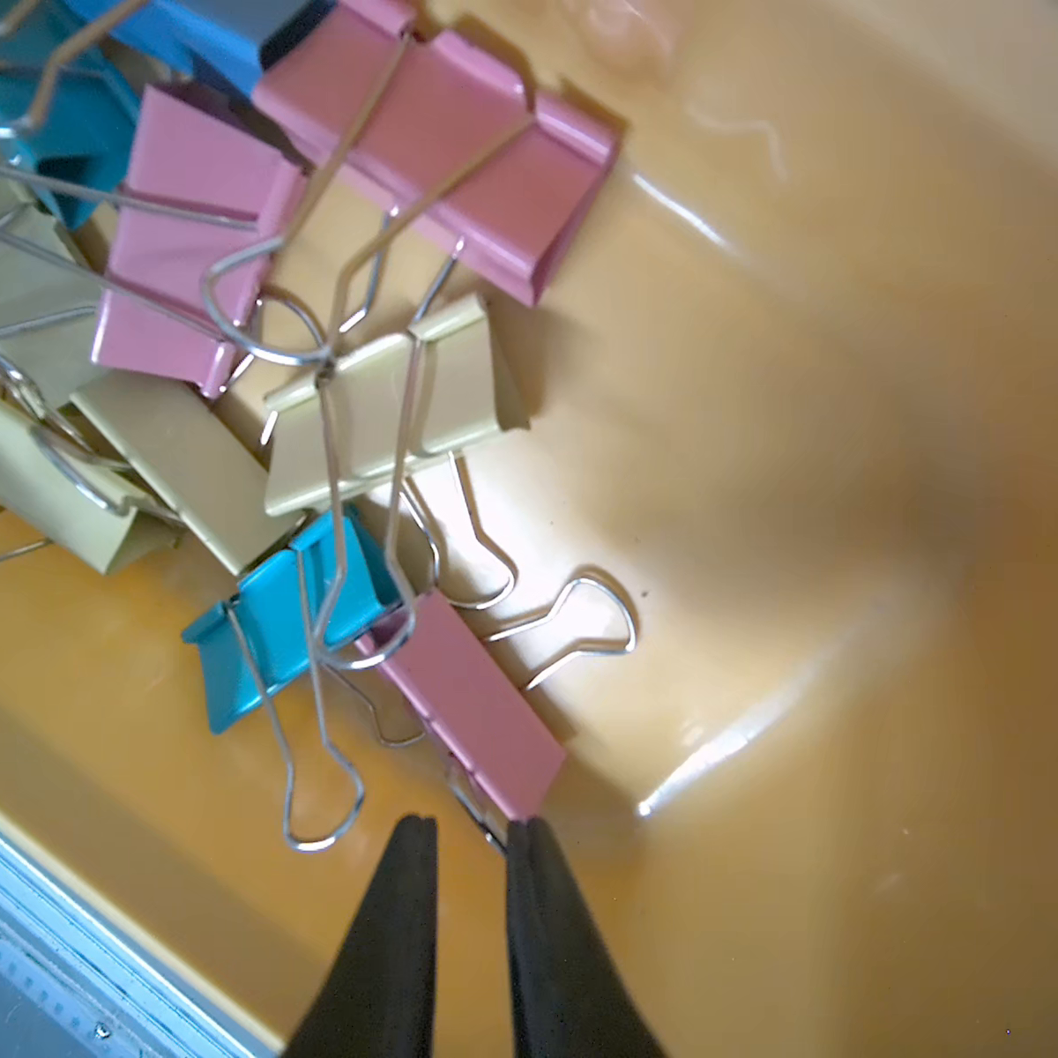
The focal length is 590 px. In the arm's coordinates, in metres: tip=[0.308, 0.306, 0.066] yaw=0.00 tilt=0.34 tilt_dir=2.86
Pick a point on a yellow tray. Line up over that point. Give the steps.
Yellow tray: pixel (895, 358)
Going straight down, the gripper lands at: (519, 686)
Offset right in the picture ≈ 0.057 m
Offset up in the picture ≈ 0.070 m
Picture right, in the arm's axes = (cos(yaw), sin(yaw)) = (cos(0.00), sin(0.00)) = (1.000, 0.000)
Picture up, in the arm's axes = (-sin(yaw), cos(yaw)) = (0.000, 1.000)
Move = offset right × picture right + offset up × picture up = 0.057 × (1.000, 0.000) + 0.070 × (0.000, 1.000) = (0.057, 0.070) m
Goal = tip + move = (0.308, 0.306) + (0.057, 0.070) = (0.365, 0.376) m
Length of the move = √(0.057² + 0.070²) = 0.090 m
Lined up already (within 0.02 m)? 0.090 ≥ 0.02, so no
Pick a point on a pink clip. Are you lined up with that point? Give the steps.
Pink clip: pixel (202, 163)
Going straight down, the gripper lands at: (519, 686)
Offset right in the picture ≈ -0.062 m
Offset up in the picture ≈ 0.099 m
Picture right, in the arm's axes = (cos(yaw), sin(yaw)) = (cos(0.00), sin(0.00)) = (1.000, 0.000)
Picture up, in the arm's axes = (-sin(yaw), cos(yaw)) = (0.000, 1.000)
Move = offset right × picture right + offset up × picture up = -0.062 × (1.000, 0.000) + 0.099 × (0.000, 1.000) = (-0.062, 0.099) m
Goal = tip + move = (0.308, 0.306) + (-0.062, 0.099) = (0.246, 0.405) m
Length of the move = √((-0.062)² + 0.099²) = 0.117 m
Lined up (within 0.02 m)? 0.117 ≥ 0.02, so no
